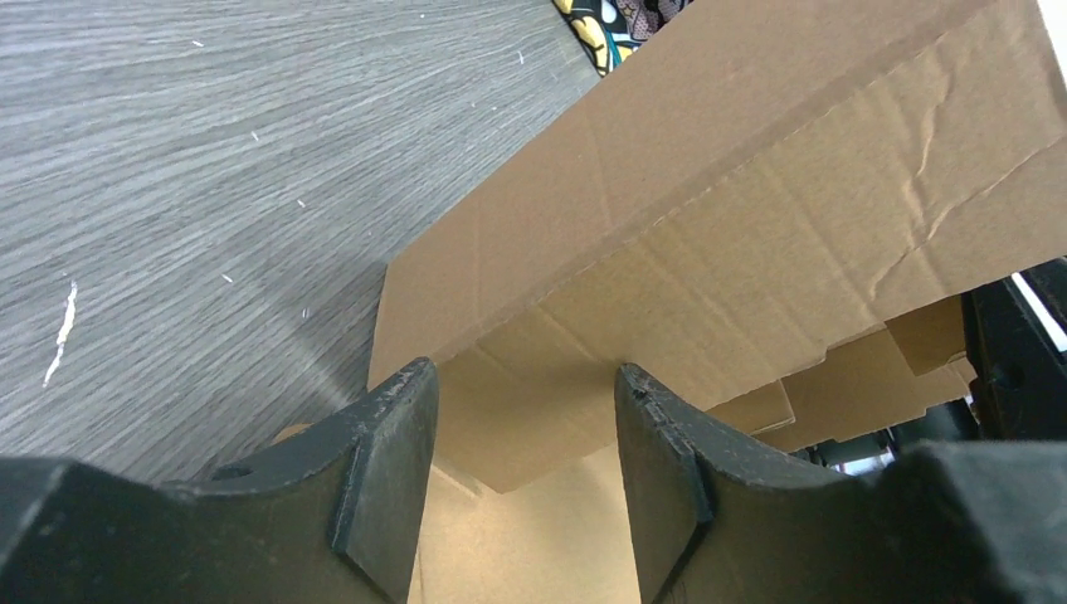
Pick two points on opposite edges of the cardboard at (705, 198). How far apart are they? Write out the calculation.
Physical size ≈ 9.9 cm
Edges: (642, 48), (780, 378)
Size in the image = sqrt((780 - 642)^2 + (378 - 48)^2) = 358 px
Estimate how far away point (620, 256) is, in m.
0.123
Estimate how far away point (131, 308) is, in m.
0.136
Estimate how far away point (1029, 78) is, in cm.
9.5
